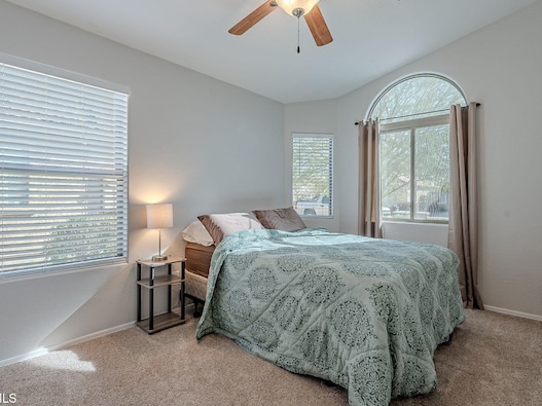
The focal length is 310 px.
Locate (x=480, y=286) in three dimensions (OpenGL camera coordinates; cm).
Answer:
(222, -88, -329)

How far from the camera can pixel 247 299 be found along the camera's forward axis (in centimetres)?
242

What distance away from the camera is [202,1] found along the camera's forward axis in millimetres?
2297

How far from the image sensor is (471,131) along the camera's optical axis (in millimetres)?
3246

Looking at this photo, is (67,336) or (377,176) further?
(377,176)

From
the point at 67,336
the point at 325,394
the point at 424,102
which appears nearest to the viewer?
the point at 325,394

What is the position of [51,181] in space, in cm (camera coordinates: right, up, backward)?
(-171, 17, -241)

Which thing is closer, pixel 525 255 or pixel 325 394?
pixel 325 394

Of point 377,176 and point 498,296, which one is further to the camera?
point 377,176

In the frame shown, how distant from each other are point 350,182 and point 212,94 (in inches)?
85.4

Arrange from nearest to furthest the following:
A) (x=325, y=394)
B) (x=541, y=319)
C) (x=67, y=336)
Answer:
(x=325, y=394) → (x=67, y=336) → (x=541, y=319)

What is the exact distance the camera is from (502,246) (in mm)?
3159

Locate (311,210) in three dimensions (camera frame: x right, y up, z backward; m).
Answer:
(0.59, -0.10, -4.56)

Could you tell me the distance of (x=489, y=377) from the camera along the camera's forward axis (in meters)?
1.99

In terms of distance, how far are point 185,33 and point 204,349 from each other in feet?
8.64

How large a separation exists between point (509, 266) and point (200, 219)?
3.17 m

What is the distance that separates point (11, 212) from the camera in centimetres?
223

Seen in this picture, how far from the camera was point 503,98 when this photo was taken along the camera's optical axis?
312 cm

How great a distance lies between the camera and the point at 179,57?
307cm

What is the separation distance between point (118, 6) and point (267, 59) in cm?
147

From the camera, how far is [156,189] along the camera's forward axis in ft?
9.97

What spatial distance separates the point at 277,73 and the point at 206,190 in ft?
5.21

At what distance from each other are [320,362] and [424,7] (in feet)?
9.87
